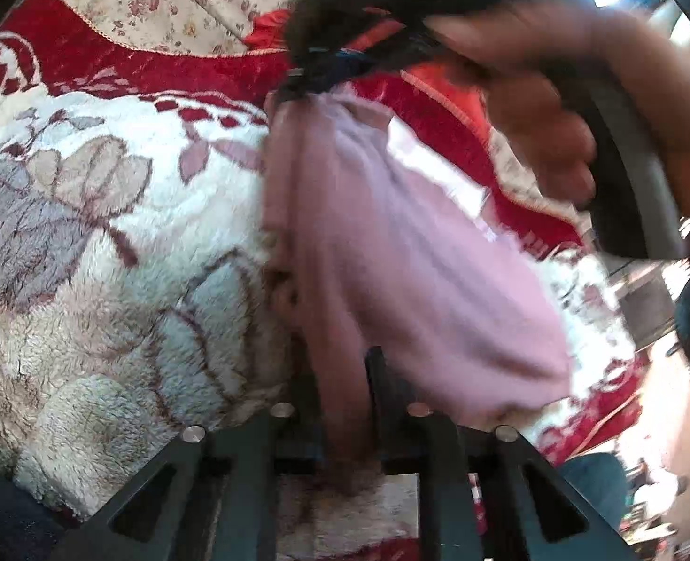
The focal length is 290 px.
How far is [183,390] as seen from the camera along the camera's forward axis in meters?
0.10

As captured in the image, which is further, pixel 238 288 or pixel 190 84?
pixel 190 84

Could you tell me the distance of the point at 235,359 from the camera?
0.376ft

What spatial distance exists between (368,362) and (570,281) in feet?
2.19

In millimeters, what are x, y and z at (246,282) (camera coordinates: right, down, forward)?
(-47, 1, 134)

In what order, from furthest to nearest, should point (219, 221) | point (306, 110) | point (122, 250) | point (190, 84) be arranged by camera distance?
point (190, 84) > point (306, 110) > point (219, 221) > point (122, 250)

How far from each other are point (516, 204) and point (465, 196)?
31.8 centimetres

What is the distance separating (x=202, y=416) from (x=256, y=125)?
21.6cm

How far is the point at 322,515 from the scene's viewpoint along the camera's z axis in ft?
0.32

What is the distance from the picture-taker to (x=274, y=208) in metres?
0.15

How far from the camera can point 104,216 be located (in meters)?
0.10

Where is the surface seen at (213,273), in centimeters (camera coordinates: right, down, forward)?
(-6.2, -0.3, 12.7)

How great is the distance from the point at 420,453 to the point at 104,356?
116 mm

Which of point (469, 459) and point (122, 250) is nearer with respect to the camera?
point (469, 459)

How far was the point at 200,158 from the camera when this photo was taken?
158mm

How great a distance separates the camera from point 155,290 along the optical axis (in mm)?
105

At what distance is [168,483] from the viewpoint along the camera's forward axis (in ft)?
0.16

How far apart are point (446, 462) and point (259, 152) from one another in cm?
21.0

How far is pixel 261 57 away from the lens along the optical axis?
0.24 m

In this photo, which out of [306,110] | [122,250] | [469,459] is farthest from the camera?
[306,110]

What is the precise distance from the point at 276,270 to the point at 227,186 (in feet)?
0.21

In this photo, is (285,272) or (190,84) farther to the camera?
(190,84)

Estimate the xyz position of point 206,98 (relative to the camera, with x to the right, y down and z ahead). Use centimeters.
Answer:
(-12.4, -16.4, 20.1)
